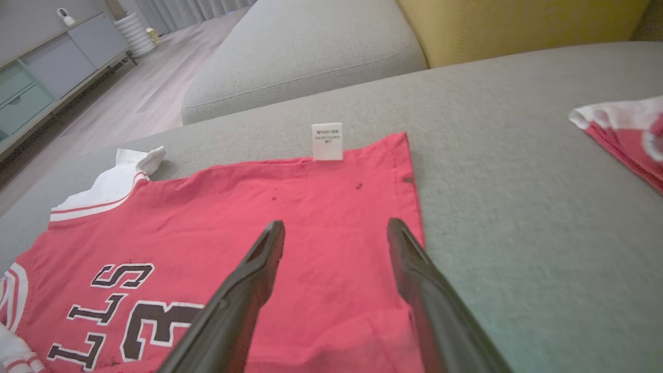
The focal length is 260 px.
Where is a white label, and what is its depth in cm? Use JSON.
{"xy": [328, 141], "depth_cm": 22.3}
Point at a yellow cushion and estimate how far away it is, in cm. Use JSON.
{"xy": [518, 26], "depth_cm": 36.9}
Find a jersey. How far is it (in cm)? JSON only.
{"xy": [320, 228], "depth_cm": 18.9}
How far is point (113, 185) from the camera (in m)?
0.31
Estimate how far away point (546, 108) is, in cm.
22.3
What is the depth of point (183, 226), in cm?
23.2
